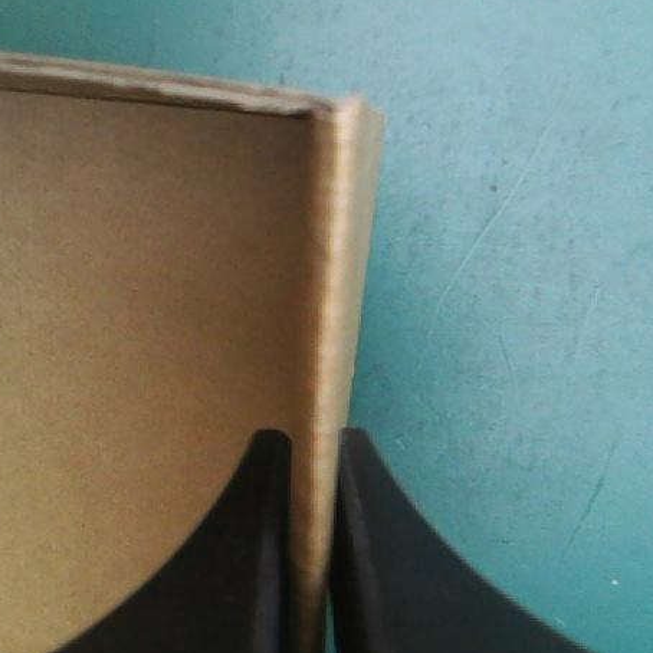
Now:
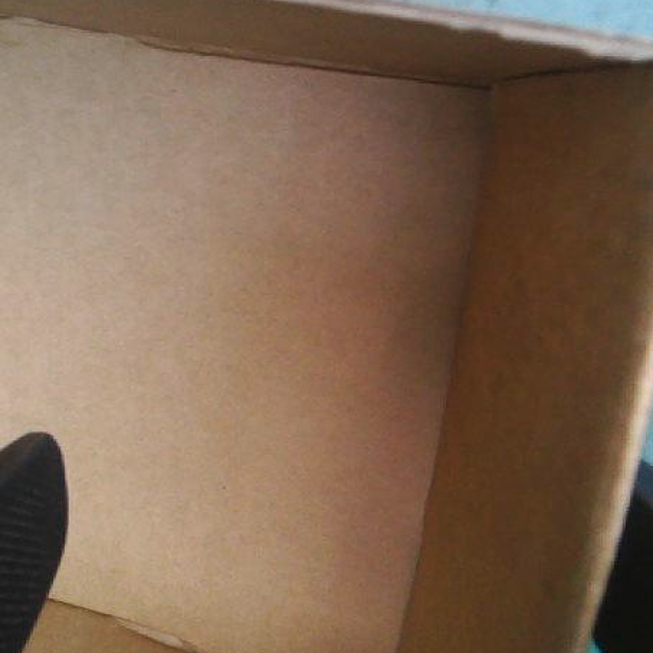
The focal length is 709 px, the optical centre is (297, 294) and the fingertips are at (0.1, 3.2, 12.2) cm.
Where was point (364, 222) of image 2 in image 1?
[197, 252]
